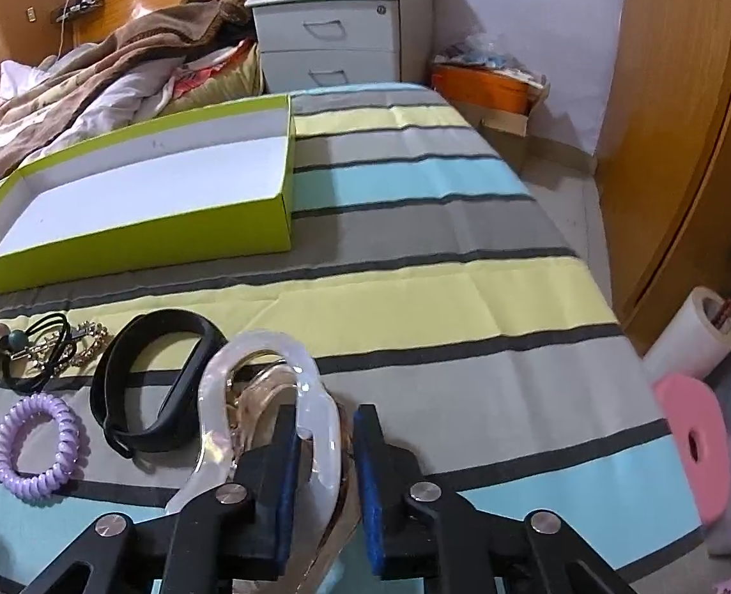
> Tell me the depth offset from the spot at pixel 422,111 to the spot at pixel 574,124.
32.7 inches behind.
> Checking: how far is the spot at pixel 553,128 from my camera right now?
The camera is 47.0 inches from the spot at pixel 553,128.
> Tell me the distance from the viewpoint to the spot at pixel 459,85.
39.8 inches or so.
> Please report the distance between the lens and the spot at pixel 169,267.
About 7.5 inches from the camera.
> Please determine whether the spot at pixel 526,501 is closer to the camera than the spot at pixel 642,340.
Yes
